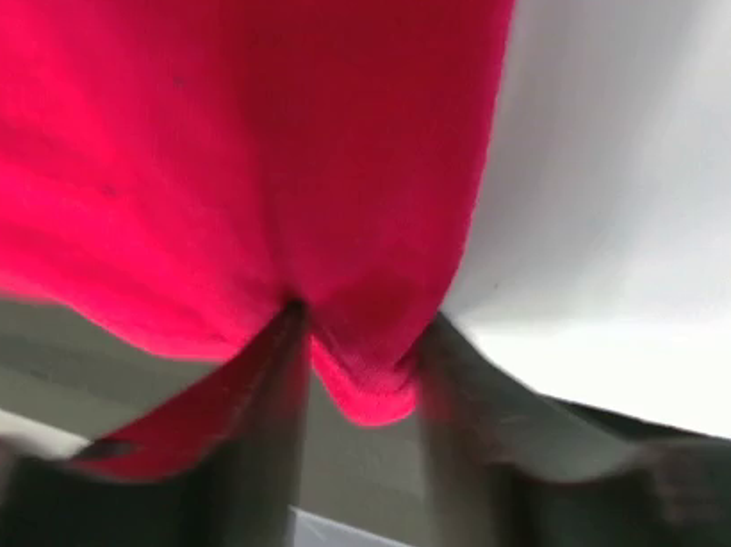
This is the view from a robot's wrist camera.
1. What's the 3D distance the red hem @ (368, 376) to the surface at (193, 20)? Tell me briefly.
81 mm
2. Please compute the straight-line distance between the surface at (728, 335) and the surface at (448, 145). Tell me briefly.
About 70 mm, straight-line.
3. Need to know if the red hem @ (368, 376) is further from the camera than the surface at (29, 342).
Nope.
4. what is distance of the surface at (448, 145) to the camera
Tell me briefly.
It's 108 mm away.
5. Need to know the nearer one: the surface at (728, 335) or the surface at (198, 22). Tell me briefly.
It's the surface at (198, 22).
6. distance camera the surface at (193, 20)
Tell me briefly.
Roughly 103 mm from the viewpoint.
7. Farther one, the surface at (220, 528) or the surface at (444, 442)? Tell me briefly.
That would be the surface at (444, 442).
